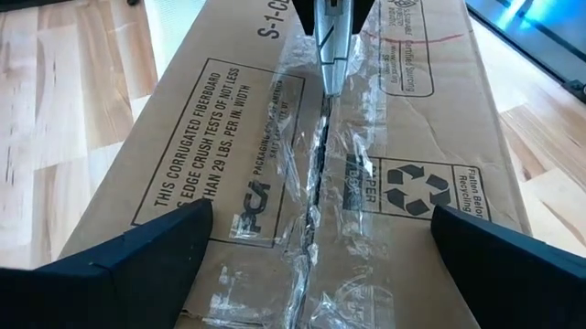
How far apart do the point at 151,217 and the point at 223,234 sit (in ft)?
0.092

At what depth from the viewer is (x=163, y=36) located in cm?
35.0

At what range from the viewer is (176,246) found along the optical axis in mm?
82

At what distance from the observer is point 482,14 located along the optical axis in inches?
15.80

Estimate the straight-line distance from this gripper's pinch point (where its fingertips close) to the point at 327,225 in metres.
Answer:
0.004

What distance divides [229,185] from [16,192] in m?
0.236

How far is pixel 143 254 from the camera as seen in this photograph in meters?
0.068

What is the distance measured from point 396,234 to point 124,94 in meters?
0.303

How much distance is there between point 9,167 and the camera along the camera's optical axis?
251 mm

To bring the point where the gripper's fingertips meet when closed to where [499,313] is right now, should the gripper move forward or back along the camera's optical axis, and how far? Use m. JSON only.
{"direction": "back", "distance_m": 0.033}

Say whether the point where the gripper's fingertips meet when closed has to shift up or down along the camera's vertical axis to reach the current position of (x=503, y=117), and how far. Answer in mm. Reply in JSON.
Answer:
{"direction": "up", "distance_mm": 71}

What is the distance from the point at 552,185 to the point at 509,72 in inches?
5.82

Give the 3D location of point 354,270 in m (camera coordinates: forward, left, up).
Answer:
(0.104, -0.021, -0.036)

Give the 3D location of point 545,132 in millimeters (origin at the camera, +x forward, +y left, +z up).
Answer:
(294, -250, 35)

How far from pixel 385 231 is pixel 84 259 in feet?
0.303

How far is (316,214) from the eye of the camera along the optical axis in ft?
0.373

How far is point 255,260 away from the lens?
0.342 ft

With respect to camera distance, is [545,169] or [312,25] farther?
[545,169]

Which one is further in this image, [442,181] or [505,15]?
[505,15]

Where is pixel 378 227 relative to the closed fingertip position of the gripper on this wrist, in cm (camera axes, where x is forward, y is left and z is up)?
(0.3, -2.1, -0.3)

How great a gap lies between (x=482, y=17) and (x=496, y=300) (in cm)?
44.9

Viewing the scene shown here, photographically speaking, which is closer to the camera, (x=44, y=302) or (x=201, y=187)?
(x=44, y=302)

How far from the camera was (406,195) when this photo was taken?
0.119 metres

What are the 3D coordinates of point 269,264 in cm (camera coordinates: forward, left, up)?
(10.4, 0.9, -3.4)

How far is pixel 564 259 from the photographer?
0.217 ft

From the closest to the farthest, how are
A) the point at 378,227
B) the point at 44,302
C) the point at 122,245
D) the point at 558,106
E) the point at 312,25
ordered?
the point at 44,302 < the point at 122,245 < the point at 378,227 < the point at 312,25 < the point at 558,106

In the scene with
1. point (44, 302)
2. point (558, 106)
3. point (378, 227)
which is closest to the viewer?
point (44, 302)
